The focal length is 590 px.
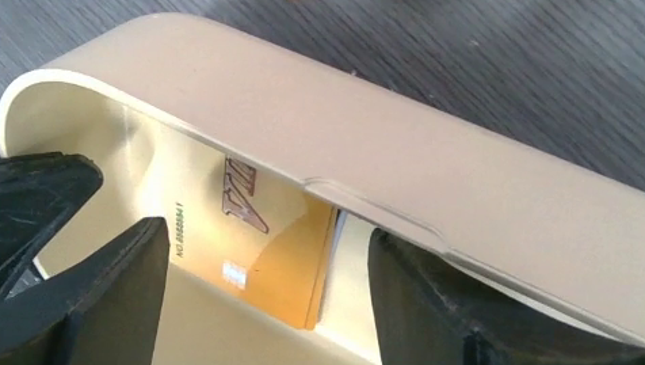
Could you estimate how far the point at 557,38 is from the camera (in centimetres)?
15.6

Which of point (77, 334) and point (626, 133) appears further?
point (626, 133)

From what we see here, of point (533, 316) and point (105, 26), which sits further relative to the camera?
point (105, 26)

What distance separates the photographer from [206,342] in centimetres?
18.8

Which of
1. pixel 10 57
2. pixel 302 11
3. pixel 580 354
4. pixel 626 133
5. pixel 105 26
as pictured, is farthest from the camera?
pixel 10 57

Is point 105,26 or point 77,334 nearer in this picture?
point 77,334

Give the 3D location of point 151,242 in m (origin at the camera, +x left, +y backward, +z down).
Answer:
(0.038, -0.129, 0.013)

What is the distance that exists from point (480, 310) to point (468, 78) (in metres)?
0.093

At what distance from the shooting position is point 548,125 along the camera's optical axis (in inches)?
6.47

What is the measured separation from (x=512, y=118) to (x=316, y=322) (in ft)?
0.276

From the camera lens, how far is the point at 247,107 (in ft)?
0.359

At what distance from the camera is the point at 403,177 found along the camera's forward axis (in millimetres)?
103

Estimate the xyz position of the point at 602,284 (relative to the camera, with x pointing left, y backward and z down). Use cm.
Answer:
(-4.2, -9.2, 1.5)

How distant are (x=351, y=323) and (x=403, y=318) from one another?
0.236 feet

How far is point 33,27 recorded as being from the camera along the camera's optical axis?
0.728ft

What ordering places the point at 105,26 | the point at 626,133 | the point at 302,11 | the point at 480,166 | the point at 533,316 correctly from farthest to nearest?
1. the point at 105,26
2. the point at 302,11
3. the point at 626,133
4. the point at 480,166
5. the point at 533,316

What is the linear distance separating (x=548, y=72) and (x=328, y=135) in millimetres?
81

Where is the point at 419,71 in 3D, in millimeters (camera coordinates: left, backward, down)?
(-28, -172, -32)

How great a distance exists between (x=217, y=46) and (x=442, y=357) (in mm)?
76

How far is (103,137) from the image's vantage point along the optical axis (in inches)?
6.57

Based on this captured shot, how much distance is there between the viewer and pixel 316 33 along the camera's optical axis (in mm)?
180

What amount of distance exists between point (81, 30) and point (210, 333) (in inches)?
4.79

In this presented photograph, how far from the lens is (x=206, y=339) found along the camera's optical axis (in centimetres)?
18.8
